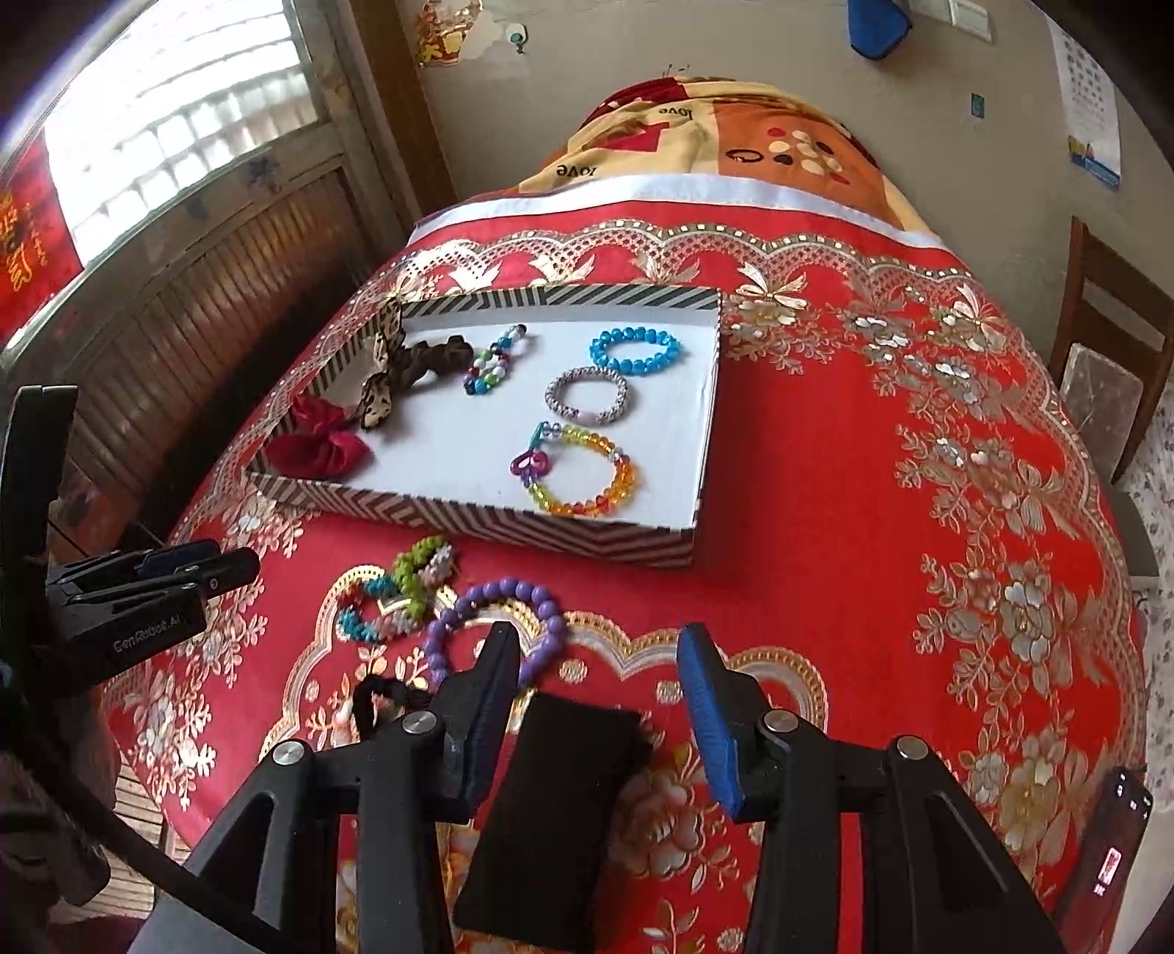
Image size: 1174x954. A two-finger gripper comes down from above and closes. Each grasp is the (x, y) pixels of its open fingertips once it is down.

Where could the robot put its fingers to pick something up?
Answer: [[492, 337], [519, 381]]

